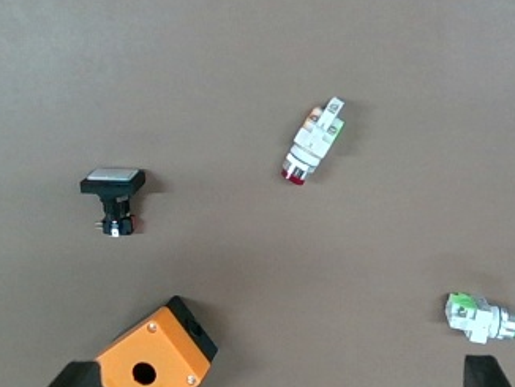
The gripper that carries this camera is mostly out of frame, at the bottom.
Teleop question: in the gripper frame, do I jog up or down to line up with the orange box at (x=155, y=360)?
Down.
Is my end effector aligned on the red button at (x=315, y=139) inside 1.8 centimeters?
No.
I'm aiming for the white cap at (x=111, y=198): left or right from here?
Left.
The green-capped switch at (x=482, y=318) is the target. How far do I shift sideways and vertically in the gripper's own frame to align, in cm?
Right by 14.9 centimeters, down by 12.7 centimeters.
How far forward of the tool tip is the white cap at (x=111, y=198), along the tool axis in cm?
39.3 centimeters.
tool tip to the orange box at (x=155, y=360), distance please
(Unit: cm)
41.7 centimeters.
